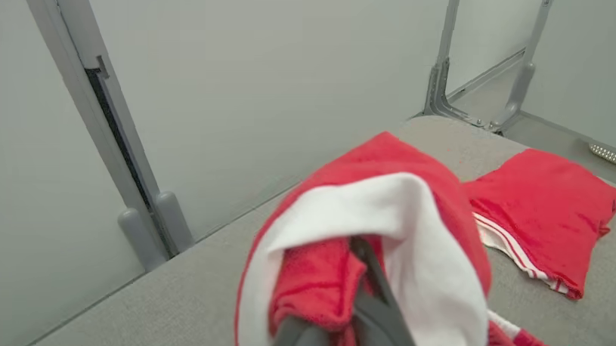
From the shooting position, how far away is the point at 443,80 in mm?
1266

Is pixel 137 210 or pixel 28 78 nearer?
pixel 28 78

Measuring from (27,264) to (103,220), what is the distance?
0.405 feet

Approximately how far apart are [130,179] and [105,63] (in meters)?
0.203

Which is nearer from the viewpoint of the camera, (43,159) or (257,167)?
(43,159)

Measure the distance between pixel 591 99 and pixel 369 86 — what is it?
550 millimetres

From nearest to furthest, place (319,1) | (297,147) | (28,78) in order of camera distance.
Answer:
(28,78), (319,1), (297,147)

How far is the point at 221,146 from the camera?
79.2 centimetres

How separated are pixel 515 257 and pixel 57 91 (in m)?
0.640

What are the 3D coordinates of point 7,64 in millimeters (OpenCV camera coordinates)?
(-373, -135, 503)

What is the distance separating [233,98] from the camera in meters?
0.764

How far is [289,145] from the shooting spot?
92.7cm

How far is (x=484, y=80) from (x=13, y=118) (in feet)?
4.966

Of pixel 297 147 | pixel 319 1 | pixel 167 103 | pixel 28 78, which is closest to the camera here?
pixel 28 78

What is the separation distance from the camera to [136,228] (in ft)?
2.366

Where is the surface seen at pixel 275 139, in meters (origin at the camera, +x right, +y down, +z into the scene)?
(-0.073, -0.076, 0.888)

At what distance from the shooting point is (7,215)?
1.869ft

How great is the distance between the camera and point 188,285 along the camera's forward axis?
1.380 feet

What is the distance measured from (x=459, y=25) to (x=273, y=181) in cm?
80.8

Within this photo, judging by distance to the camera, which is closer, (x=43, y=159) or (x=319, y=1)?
(x=43, y=159)

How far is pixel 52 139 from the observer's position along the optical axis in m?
0.575

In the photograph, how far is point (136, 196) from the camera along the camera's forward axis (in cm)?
71.1

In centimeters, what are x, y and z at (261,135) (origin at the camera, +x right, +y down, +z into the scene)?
(-10.1, -8.0, 85.2)
